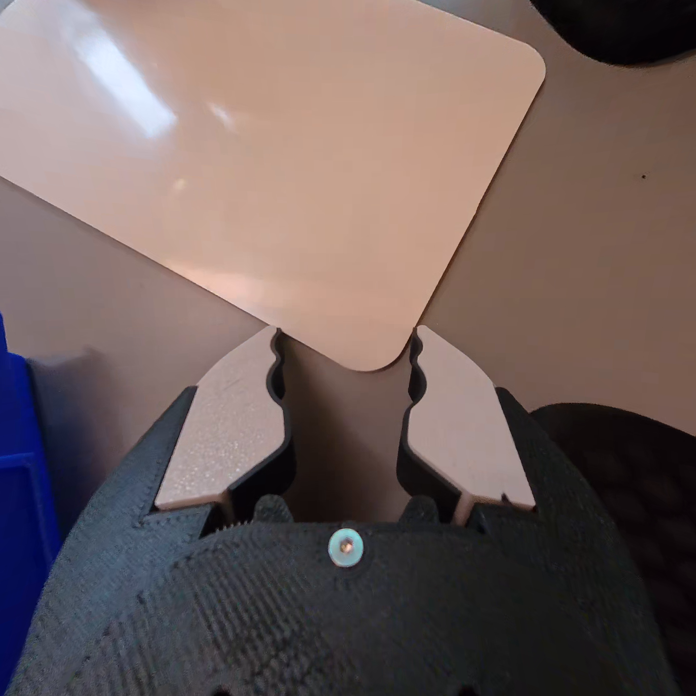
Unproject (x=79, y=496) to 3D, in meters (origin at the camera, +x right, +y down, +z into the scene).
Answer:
(-0.120, 0.067, 0.131)

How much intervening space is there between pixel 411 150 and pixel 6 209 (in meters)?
0.23

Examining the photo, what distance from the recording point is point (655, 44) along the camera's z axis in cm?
17.2

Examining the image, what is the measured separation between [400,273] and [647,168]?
15.6 cm

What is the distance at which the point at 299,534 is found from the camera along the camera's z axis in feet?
0.17

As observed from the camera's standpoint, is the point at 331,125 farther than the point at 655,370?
Yes

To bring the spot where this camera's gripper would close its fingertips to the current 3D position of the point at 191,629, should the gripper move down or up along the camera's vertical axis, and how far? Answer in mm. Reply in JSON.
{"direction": "down", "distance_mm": 48}

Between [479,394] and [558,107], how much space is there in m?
0.20

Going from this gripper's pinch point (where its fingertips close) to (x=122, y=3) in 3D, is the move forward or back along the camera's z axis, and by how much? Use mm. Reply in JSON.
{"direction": "forward", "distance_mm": 46}

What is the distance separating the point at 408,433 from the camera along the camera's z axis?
76mm

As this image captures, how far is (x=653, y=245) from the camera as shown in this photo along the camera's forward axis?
156 mm

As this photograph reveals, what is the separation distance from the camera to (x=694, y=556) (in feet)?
0.36

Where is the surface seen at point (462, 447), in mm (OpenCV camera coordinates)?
(28, 25, 72)

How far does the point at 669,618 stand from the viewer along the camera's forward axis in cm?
10.5

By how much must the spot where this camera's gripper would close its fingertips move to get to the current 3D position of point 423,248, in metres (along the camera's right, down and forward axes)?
(0.041, -0.044, 0.011)

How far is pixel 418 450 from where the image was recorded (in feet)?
0.23

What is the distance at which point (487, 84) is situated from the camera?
0.18m

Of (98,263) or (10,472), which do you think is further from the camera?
(98,263)

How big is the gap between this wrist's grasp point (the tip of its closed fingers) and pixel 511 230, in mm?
105

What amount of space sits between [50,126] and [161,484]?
0.23 m

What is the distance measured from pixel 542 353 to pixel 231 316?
0.513 ft

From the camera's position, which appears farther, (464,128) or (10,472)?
(464,128)

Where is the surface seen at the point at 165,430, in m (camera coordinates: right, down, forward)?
(-0.047, 0.021, 0.076)

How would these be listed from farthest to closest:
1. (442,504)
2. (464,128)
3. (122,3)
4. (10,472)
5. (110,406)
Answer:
(122,3) > (464,128) > (110,406) > (10,472) > (442,504)

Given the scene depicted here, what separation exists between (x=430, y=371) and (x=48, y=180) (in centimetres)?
23.0

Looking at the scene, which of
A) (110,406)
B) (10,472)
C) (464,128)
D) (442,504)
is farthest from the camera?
(464,128)

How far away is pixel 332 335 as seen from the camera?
5.74 inches
